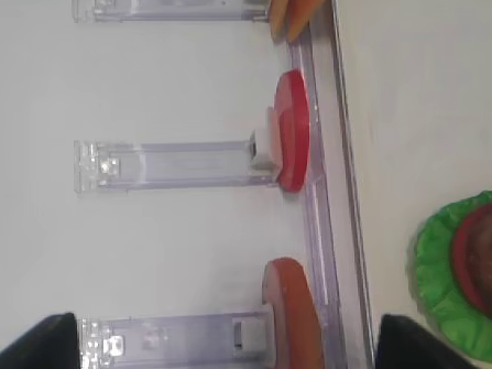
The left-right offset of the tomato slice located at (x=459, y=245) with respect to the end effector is 164 mm right.
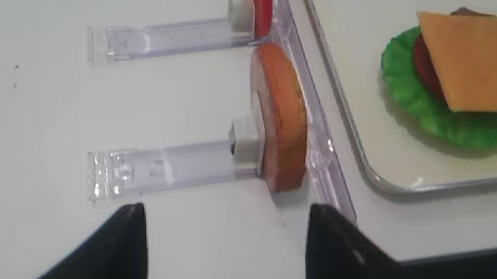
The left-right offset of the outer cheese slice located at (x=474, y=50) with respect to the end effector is 186 mm right.
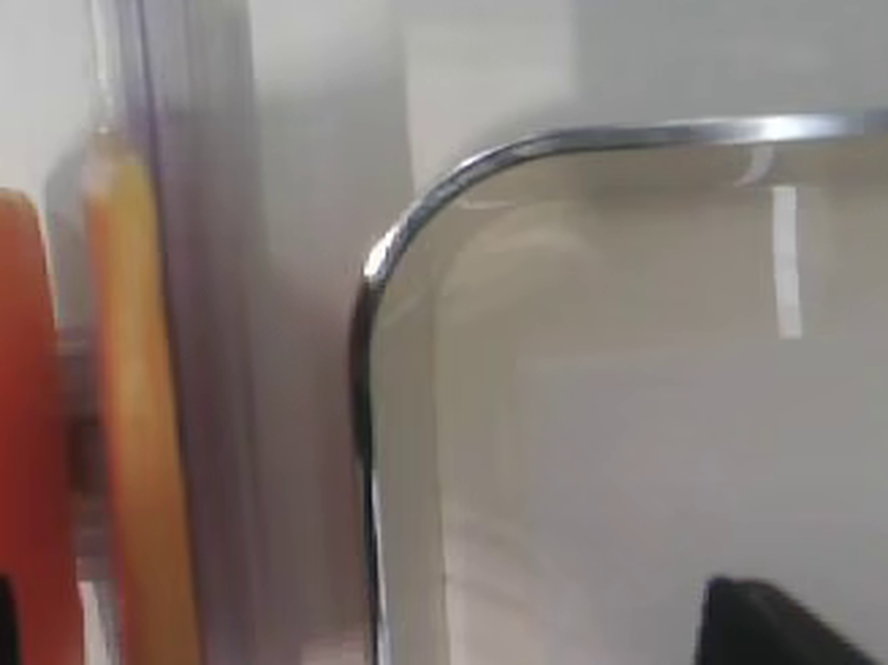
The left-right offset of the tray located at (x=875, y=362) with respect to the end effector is 75 mm right.
